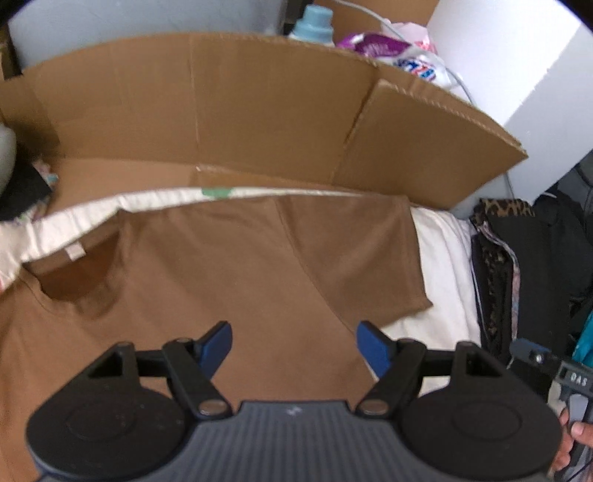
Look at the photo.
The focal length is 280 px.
1. How far does the brown shirt at [230, 267] lie from the point of view of this shot? Answer in m. Leave out the unit.
0.335
2. what depth is the cardboard at [222, 104] at
Answer in m. Leave out the unit.
0.331
3. What distance is the spot at [335, 175] from the camera at? Answer in m. Leave out the unit.
0.420
4. If I drew a straight line from the brown shirt at [230, 267] to the cardboard at [222, 104], how long would it be? Answer in m. Leave out the unit.
0.228
5. Compare the depth of the spot at [331, 326] and the spot at [286, 162]. Which is farther?
spot at [286, 162]
6. Pick the farther one: the spot at [505, 254] or the spot at [491, 123].
spot at [505, 254]
7. If you measured straight from the spot at [335, 175] to the spot at [491, 123] with a ruler, what would you get? Answer in m. Leave out the unit.
0.261
8. which is deeper the spot at [308, 437] or the spot at [121, 76]
spot at [121, 76]
